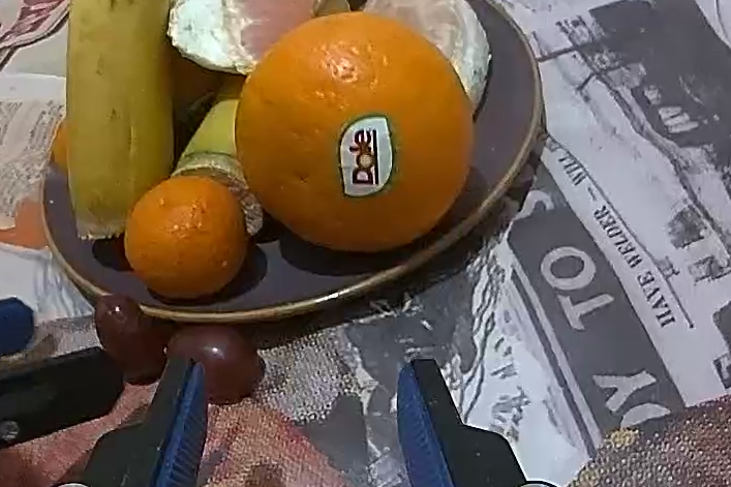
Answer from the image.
Sliding the banana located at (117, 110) over to the dark plate located at (290, 278) would move it in the image in this vertical direction: down.
The photo shows the banana, relative to the dark plate located at (290, 278), on the left.
The banana lies, in relation to the peeled citrus segment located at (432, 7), on the left side of it in the image.
To place the banana at the big stickered orange located at (353, 119), the robot would have to move it horizontally to the right in the image.
Relative to the big stickered orange located at (353, 119), the peeled citrus segment in camera depth is farther.
Considering only the image's vertical axis, the way the big stickered orange located at (353, 119) lies from the dark plate located at (290, 278) is up.
Toward the peeled citrus segment, the dark plate located at (290, 278) must move in the image in this vertical direction: up.
